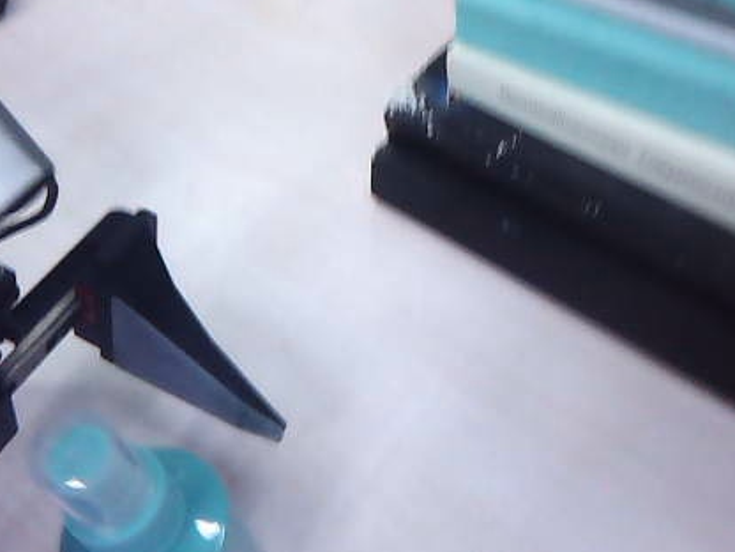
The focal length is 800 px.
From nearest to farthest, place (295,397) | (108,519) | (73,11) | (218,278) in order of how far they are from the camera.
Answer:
(108,519), (295,397), (218,278), (73,11)

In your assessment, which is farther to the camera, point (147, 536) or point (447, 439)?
point (447, 439)

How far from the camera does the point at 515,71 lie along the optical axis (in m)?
0.313

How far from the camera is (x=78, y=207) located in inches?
15.56

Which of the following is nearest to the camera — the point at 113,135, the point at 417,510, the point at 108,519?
the point at 108,519

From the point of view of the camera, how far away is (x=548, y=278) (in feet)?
1.068

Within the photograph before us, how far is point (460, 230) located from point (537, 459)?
0.103 meters

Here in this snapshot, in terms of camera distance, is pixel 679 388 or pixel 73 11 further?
pixel 73 11

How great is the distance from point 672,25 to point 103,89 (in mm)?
307

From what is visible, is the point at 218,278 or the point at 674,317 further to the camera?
the point at 218,278

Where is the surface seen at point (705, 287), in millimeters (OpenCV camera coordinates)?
(119, 4, 285)

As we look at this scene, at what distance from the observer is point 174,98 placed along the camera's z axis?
439 millimetres

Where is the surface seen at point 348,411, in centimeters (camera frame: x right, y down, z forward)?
(-0.7, 5.3, 31.5)

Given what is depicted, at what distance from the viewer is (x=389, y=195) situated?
0.368 metres

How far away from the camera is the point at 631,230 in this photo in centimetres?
29.6

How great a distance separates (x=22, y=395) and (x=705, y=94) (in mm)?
285

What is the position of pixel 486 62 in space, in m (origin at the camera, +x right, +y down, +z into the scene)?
(0.047, -0.085, 0.319)

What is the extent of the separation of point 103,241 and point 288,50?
23.5 cm

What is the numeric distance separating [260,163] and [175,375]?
166mm

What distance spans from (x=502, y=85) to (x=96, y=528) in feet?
0.713

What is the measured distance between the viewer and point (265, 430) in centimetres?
26.9

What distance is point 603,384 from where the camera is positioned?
311 mm

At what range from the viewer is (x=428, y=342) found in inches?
12.98
